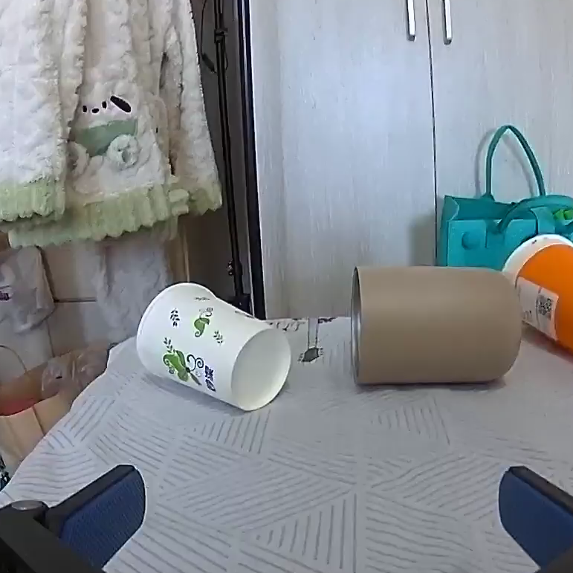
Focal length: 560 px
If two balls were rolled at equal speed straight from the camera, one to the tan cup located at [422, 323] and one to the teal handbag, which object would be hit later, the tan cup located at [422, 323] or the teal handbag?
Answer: The teal handbag
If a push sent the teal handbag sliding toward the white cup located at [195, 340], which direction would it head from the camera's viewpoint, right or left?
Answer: Left
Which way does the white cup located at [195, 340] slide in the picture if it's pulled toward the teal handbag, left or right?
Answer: Right
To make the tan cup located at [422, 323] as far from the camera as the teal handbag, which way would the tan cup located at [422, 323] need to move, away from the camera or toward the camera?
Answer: Away from the camera
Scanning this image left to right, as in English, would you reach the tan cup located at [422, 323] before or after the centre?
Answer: After
